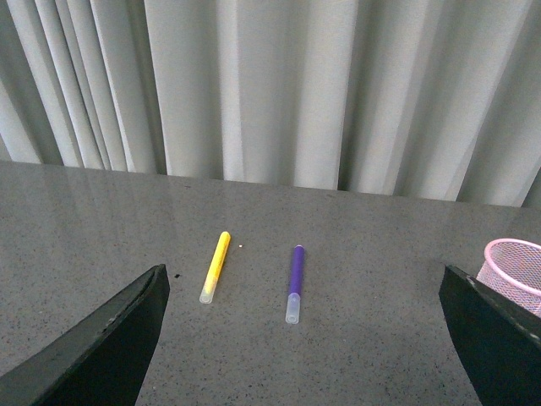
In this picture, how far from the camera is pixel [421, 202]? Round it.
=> Its depth is about 0.66 meters.
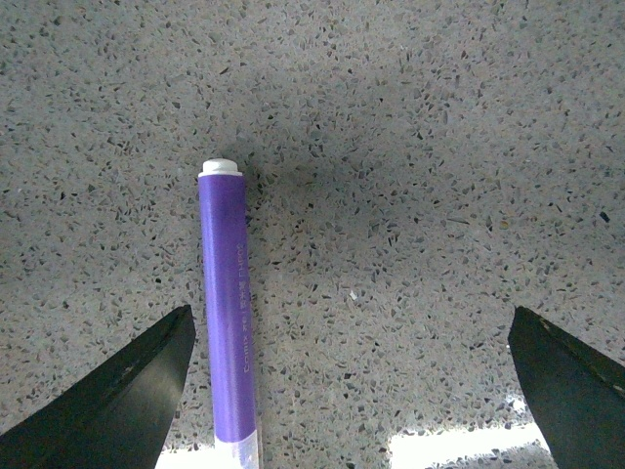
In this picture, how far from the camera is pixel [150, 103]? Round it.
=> Its depth is about 0.14 meters.
